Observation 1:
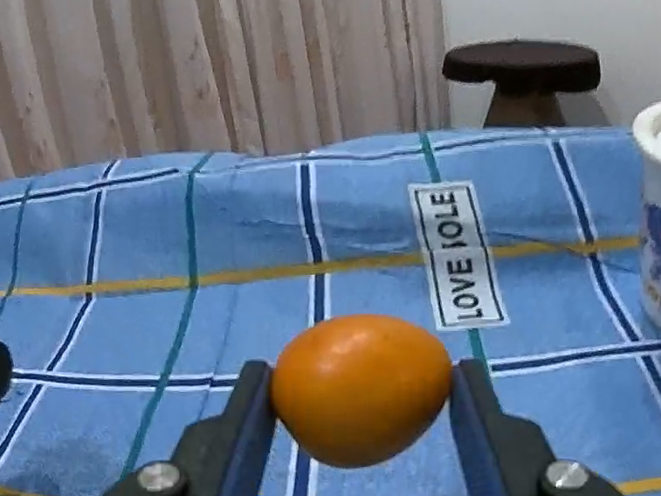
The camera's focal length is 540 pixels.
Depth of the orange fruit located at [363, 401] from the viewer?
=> 11 cm
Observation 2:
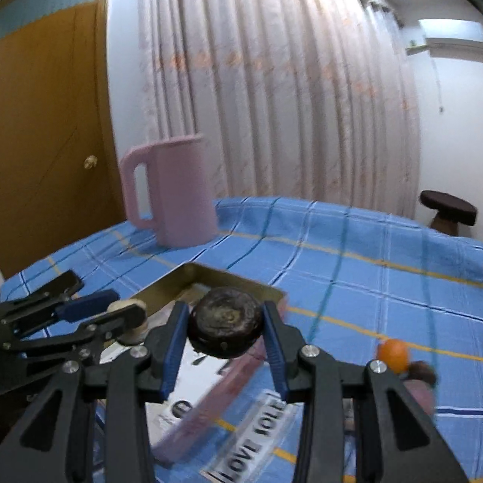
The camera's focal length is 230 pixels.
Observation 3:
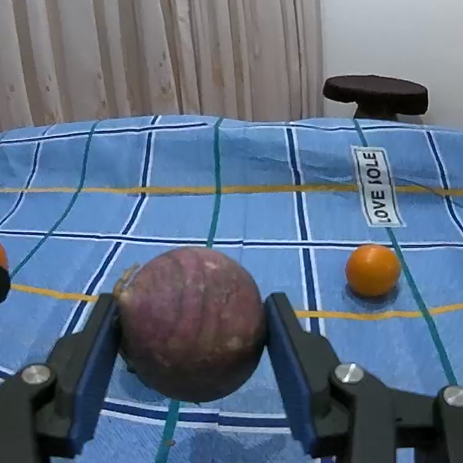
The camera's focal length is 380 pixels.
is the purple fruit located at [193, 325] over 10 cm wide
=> no
